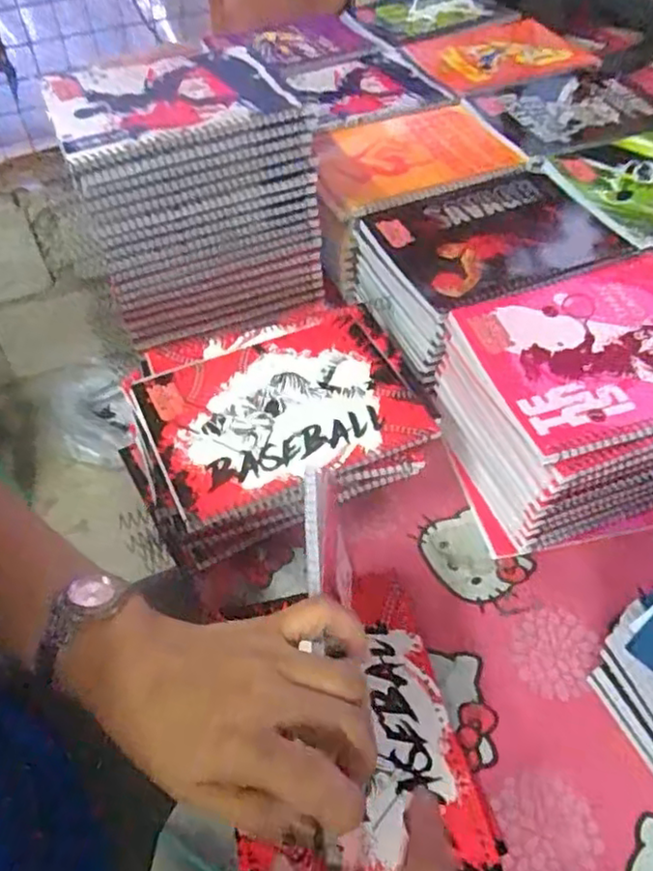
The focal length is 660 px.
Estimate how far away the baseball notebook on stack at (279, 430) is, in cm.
51.5
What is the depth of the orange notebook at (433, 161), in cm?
70.0
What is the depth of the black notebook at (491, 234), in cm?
60.4
